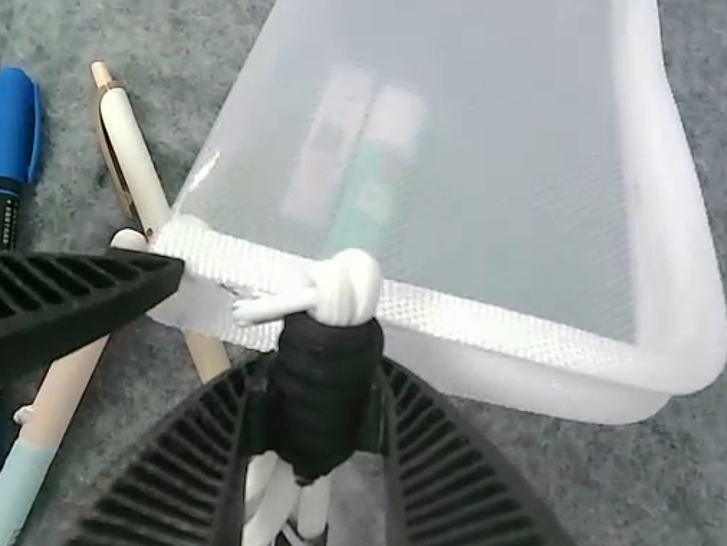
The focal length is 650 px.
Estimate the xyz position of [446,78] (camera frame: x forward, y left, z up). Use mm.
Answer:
(238, -30, 72)

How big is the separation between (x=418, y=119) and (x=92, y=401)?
0.144 meters

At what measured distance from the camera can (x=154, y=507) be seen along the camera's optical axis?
8.8 centimetres

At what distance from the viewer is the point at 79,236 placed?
0.221 m

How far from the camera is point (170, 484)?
92 millimetres

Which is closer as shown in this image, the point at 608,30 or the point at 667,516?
the point at 667,516

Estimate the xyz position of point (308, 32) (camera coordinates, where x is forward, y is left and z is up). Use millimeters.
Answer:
(229, 20, 85)

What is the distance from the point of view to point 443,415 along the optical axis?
0.111 metres

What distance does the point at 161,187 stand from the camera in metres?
0.223

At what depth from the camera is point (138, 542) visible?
0.082m

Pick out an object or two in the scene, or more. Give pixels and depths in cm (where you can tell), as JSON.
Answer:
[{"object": "blue marker", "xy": [5, 180], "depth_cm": 21.5}, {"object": "white knotted cord", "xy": [345, 288]}]

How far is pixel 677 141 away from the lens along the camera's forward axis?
229 mm

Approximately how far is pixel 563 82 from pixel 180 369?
0.576 feet

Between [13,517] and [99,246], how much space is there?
0.286 feet

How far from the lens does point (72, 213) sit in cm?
22.3

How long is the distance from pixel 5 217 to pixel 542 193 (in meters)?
0.182

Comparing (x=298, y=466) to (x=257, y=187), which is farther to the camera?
(x=257, y=187)

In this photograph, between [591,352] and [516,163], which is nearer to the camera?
[591,352]
